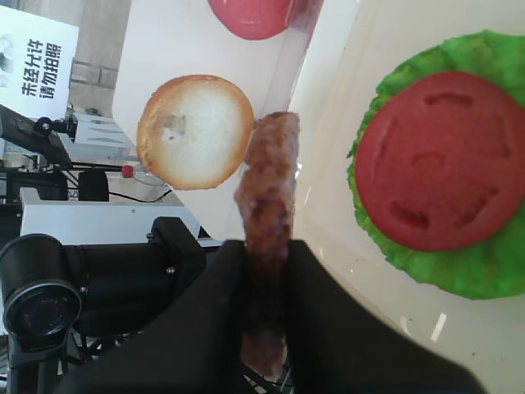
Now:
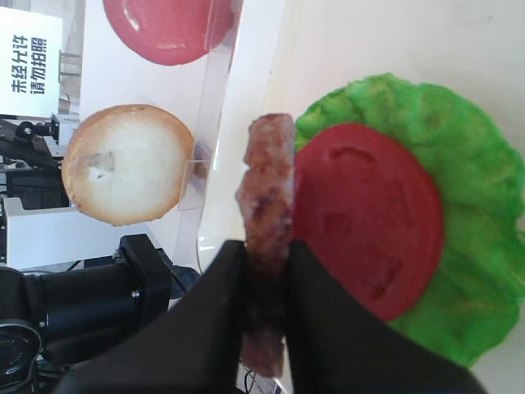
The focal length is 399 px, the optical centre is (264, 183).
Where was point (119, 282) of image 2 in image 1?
[155, 258]
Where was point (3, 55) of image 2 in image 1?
[17, 58]
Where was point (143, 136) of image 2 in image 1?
[212, 105]
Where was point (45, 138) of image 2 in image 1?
[61, 135]
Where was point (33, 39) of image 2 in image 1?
[48, 45]
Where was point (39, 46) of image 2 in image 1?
[54, 52]
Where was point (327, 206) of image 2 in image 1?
[418, 149]
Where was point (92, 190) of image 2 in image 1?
[163, 150]
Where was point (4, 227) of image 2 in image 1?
[19, 215]
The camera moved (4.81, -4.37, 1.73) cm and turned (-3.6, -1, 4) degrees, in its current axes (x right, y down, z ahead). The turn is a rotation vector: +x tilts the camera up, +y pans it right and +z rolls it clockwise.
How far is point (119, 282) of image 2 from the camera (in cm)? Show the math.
Same point in image 1: (155, 258)
Lens distortion: small
With the camera's turn undone = (155, 258) rotated by (3.6, 1, -4) degrees = (168, 239)
Parallax in x = 168 − 119 = 49 px
Pixels from centre = 168 − 264 = -96 px
Depth = (focal length × move right − pixels from centre × move ahead) / parallax = (399 × 4.81 − (-96) × 1.73) / 49 = (1919.19 − (-166.08)) / 49 = 2085.27 / 49 = 42.6 cm
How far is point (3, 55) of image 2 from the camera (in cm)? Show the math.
Same point in image 1: (17, 58)
Lens distortion: small
With the camera's turn undone = (17, 58) rotated by (3.6, 1, -4) degrees = (13, 49)
Parallax in x = 13 − 3 = 10 px
Pixels from centre = 13 − 264 = -251 px
Depth = (focal length × move right − pixels from centre × move ahead) / parallax = (399 × 4.81 − (-251) × 1.73) / 10 = (1919.19 − (-434.23)) / 10 = 2353.42 / 10 = 235.3 cm
